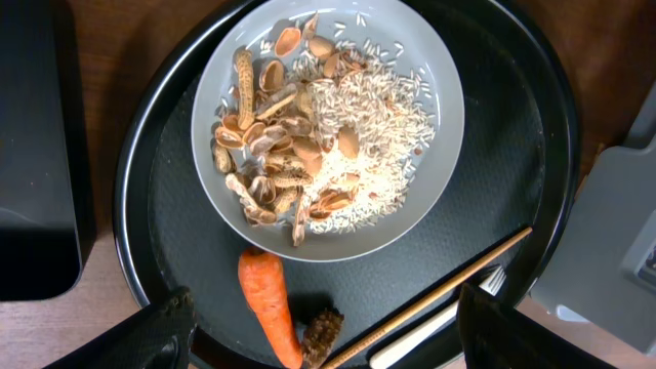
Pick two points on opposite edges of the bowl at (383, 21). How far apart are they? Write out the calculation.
Actual size ≈ 18.4 cm
Edges: (191, 130), (462, 130)
Size in pixels = 462 - 191 = 271 px
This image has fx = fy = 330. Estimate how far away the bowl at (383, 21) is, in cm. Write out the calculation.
Distance from the camera = focal length · actual size / size in pixels = 330 · 18.4 / 271 = 22.4 cm
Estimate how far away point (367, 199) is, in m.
0.258
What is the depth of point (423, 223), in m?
0.284
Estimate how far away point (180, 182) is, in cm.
23.0
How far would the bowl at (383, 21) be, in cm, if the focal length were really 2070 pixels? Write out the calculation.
Distance from the camera = focal length · actual size / size in pixels = 2070 · 18.4 / 271 = 140.5 cm
